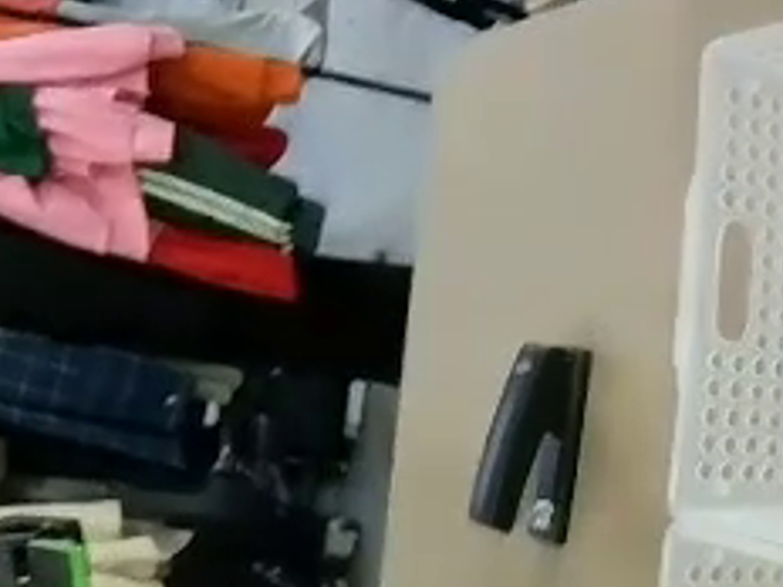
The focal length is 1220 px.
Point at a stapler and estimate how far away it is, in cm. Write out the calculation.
Location: (528, 443)
Edges: (488, 436), (579, 448)
Span in pixels = sqrt((579 - 488)^2 + (448 - 436)^2) = 92 px
True span ≈ 5.5 cm
Distance = focal length * true span / span in pixels = 1220 * 5.5 / 92 = 72.9 cm
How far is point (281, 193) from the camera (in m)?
1.923
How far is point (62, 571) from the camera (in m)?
0.507
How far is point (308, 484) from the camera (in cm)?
338.8
